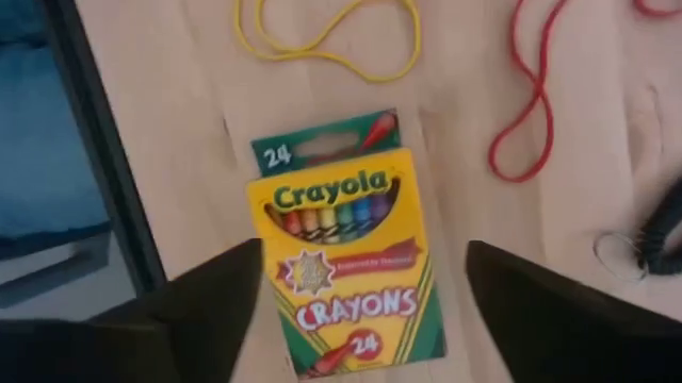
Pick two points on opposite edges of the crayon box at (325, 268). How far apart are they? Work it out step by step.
Physical span ≈ 7.1 cm
Edge pixels: (269, 280), (428, 248)
Span in pixels = √((428 - 269)² + (280 - 248)²) = 162 px
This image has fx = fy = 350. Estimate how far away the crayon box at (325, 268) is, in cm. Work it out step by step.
Distance from the camera = focal length · physical span / span in pixels = 350 · 7.1 / 162 = 15.3 cm
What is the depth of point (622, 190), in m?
0.164
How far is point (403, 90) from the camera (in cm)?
16.2
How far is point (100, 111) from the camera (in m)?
0.172
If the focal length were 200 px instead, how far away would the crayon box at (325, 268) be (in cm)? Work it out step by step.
Distance from the camera = focal length · physical span / span in pixels = 200 · 7.1 / 162 = 8.8 cm
